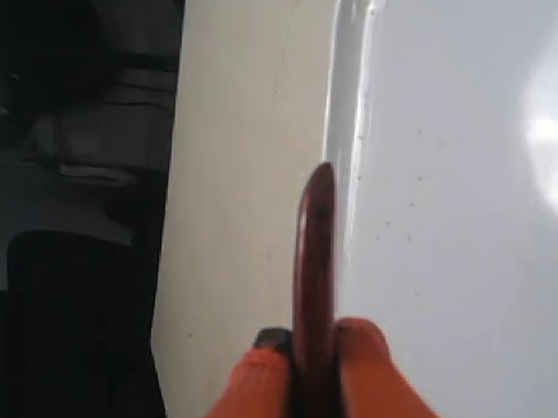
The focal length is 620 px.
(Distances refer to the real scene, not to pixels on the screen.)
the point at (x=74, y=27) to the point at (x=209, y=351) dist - 115.9 cm
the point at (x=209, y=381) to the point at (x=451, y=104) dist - 38.3 cm
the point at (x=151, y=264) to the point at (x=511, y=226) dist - 87.3 cm
